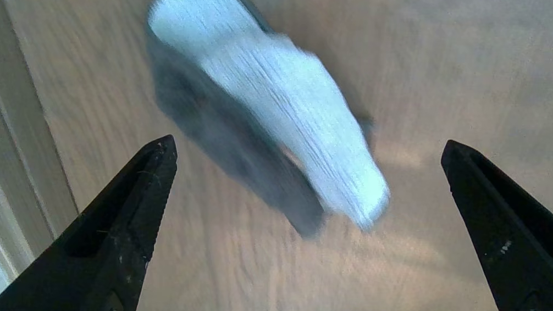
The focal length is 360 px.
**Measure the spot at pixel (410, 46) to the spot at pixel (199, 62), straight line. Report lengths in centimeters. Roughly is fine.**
13 cm.

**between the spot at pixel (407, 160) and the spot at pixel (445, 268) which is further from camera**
The spot at pixel (445, 268).

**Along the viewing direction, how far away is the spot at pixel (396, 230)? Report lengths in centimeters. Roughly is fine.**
30 cm.

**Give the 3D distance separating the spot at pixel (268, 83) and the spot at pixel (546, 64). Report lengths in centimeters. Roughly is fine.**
17 cm.

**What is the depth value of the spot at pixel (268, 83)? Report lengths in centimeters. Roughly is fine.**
20 cm.

